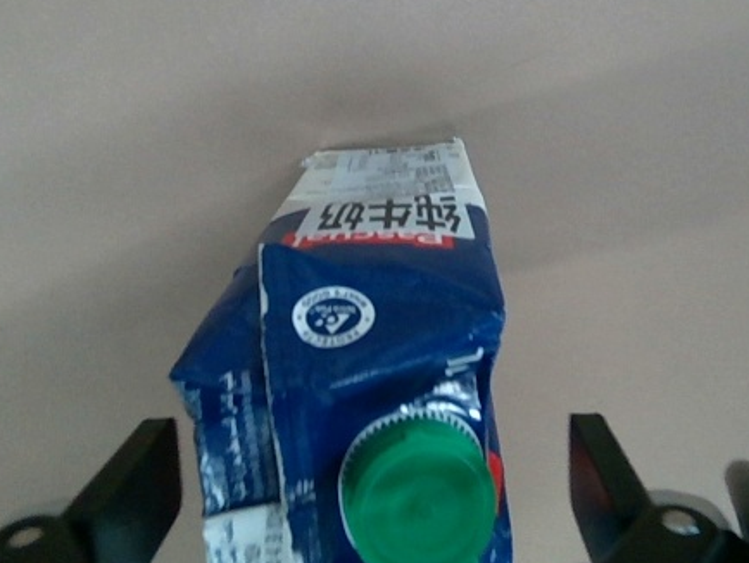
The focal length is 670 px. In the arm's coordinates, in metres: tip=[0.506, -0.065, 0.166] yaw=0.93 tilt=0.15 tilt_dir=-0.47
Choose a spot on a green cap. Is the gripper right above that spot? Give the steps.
Green cap: at (418, 512)
Spot straight below the gripper: (374, 427)
Error right in the picture ≈ 0.011 m
Error up in the picture ≈ 0.006 m, ignoring height (the point only appears below the landing spot because of the viewpoint)
Picture right, in the arm's axes = (cos(yaw), sin(yaw)) = (cos(0.93), sin(0.93)) = (0.598, 0.802)
Picture up, in the arm's axes = (-sin(yaw), cos(yaw)) = (-0.802, 0.598)
Move = error right × picture right + error up × picture up = 0.011 × (0.598, 0.802) + 0.006 × (-0.802, 0.598) = (0.002, 0.012) m
Target = tip + move = (0.506, -0.065) + (0.002, 0.012) = (0.508, -0.053) m
Length of the move = √(0.002² + 0.012²) = 0.012 m
Lined up (within 0.02 m)? 0.012 < 0.02, so yes
